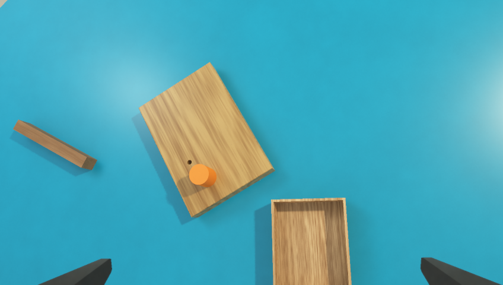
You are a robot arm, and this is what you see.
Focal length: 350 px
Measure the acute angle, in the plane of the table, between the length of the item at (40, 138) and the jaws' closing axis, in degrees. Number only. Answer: 27
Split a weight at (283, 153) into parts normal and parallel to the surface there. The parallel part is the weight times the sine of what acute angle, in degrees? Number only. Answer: 0
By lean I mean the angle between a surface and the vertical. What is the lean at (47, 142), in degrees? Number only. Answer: 90
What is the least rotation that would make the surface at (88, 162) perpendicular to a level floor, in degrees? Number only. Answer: 0
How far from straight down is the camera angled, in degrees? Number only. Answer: 18
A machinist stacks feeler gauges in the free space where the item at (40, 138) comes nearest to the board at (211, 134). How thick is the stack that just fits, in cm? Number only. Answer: 8
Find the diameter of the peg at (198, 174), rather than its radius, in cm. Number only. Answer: 2
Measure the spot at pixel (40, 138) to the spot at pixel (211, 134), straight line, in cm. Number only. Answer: 22
